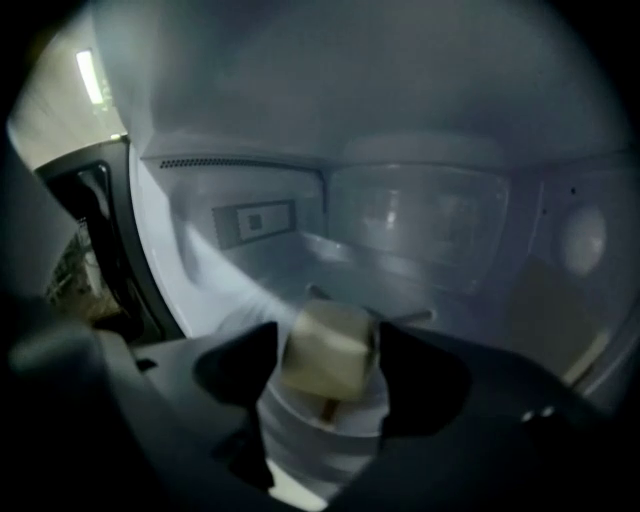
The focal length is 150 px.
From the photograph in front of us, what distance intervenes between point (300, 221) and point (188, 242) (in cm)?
17.4

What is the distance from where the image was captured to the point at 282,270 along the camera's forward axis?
0.767 feet

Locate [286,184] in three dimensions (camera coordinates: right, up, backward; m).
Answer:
(-0.055, 0.105, -0.220)

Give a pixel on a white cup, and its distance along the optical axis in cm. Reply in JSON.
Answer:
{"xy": [328, 352], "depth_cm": 7.6}

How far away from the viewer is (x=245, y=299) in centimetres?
17.6

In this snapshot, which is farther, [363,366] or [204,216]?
[204,216]

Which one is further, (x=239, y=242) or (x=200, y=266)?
(x=239, y=242)

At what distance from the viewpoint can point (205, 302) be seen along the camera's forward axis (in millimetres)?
143

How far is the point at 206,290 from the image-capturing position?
0.479ft

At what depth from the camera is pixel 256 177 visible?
0.178 metres

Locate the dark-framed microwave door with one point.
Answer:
(100,230)

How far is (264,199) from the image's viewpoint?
20.0 centimetres

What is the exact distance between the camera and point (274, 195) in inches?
8.30

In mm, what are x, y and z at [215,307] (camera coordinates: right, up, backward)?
(-125, -65, -150)

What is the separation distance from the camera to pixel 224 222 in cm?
16.3

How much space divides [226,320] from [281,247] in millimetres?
132

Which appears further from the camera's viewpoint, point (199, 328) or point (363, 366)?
point (199, 328)

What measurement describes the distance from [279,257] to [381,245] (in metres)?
0.170
